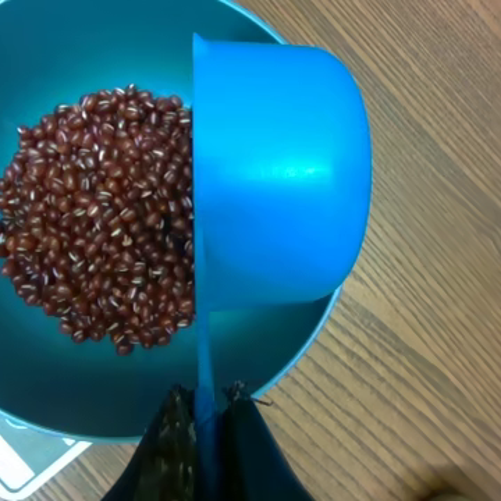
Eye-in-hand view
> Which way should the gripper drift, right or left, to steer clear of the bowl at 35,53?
Right.
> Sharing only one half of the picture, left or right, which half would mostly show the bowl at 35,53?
Left.
